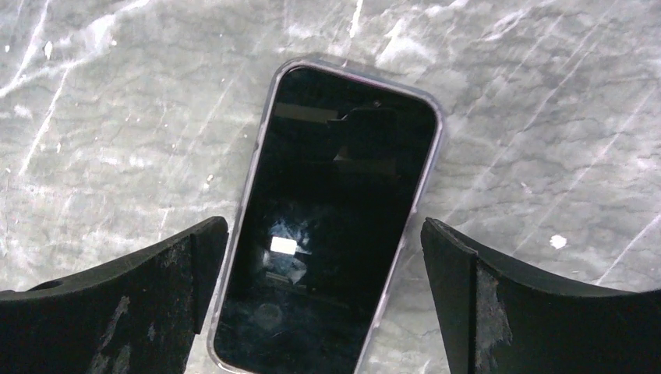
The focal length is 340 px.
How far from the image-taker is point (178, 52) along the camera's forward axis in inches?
6.05

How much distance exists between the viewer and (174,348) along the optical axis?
0.336 feet

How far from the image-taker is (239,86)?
15.4 centimetres

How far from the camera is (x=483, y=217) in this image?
0.16 m

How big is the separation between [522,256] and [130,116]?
196 millimetres

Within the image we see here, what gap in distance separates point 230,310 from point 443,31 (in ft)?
0.52

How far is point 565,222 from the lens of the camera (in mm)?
154

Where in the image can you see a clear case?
[335, 226]

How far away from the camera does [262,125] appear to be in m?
0.14

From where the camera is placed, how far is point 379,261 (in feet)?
0.49

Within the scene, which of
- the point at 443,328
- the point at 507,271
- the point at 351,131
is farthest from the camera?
the point at 351,131

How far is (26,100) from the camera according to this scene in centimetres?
16.1

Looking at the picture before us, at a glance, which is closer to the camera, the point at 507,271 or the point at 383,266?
the point at 507,271

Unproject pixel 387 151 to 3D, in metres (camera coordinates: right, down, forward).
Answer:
(0.022, -0.014, 0.143)

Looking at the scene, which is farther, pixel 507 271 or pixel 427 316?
pixel 427 316

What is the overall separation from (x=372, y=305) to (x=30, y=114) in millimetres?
187

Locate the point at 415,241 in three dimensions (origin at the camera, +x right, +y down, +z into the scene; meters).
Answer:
(0.037, 0.027, 0.159)

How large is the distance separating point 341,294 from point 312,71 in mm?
99
